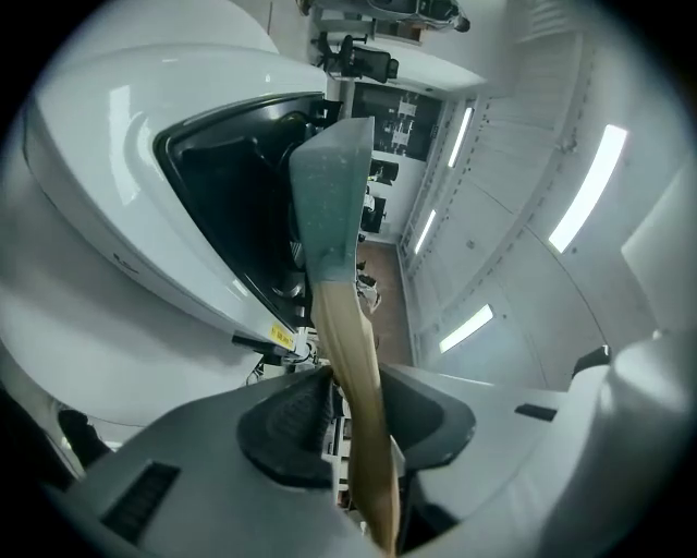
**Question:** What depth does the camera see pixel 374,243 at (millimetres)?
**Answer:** roughly 5367 millimetres

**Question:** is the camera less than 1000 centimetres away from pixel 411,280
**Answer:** yes

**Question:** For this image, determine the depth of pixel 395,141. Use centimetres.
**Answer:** roughly 357.1 centimetres

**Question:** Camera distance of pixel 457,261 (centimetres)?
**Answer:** roughly 278.2 centimetres

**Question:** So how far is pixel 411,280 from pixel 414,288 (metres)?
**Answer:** roughly 0.276 metres

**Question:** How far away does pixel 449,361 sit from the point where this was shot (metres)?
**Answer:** roughly 2.508 metres

